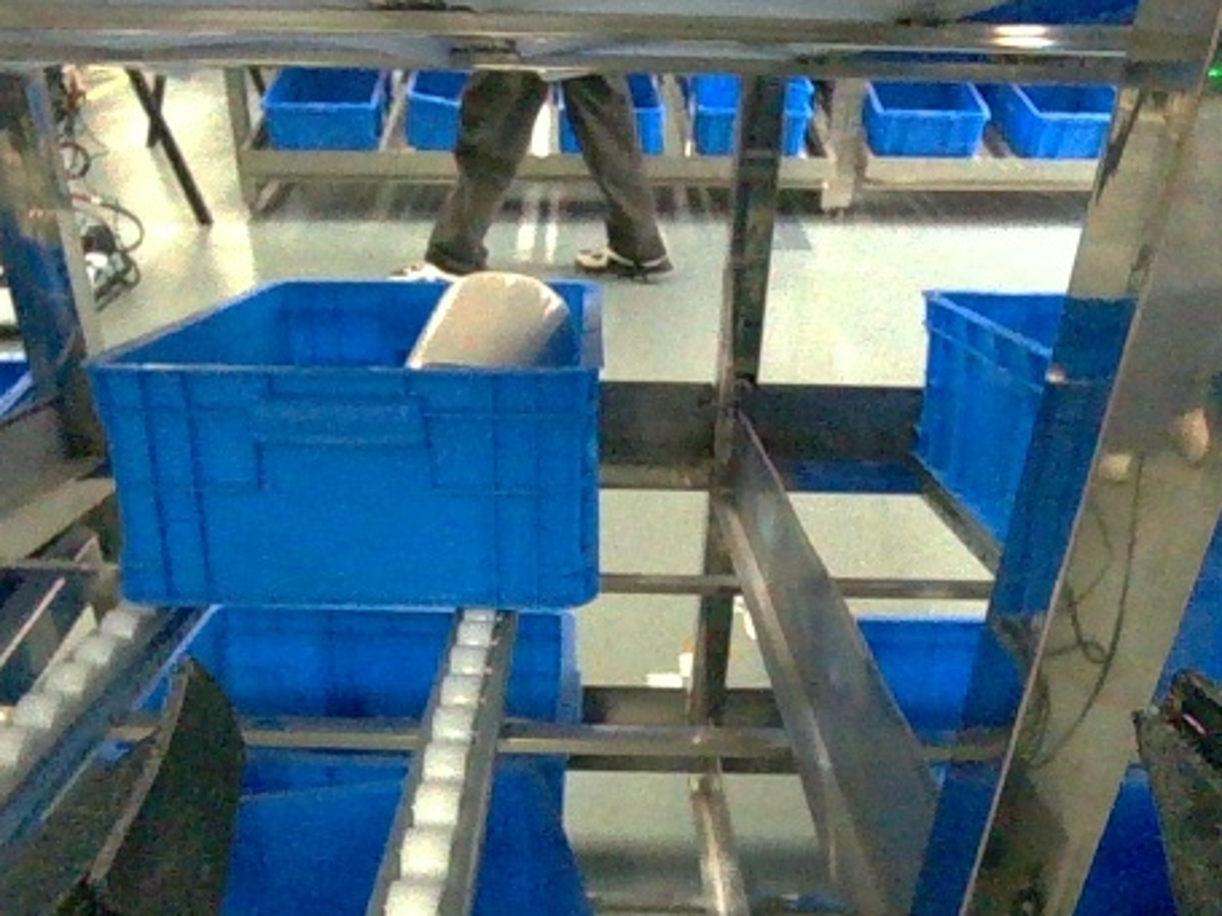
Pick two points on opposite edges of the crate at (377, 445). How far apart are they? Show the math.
True size ≈ 30.1 cm
Edge pixels: (111, 445), (597, 445)
Size in the image = 597 - 111 = 486 px
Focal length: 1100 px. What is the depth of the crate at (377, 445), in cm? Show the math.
Distance = focal length × true size / size in the image = 1100 × 30.1 / 486 = 68.1 cm
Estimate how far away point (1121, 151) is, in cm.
25.5
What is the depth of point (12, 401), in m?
1.058
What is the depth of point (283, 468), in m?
0.672
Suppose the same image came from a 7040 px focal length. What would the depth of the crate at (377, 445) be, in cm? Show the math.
Distance = focal length × true size / size in the image = 7040 × 30.1 / 486 = 436.0 cm
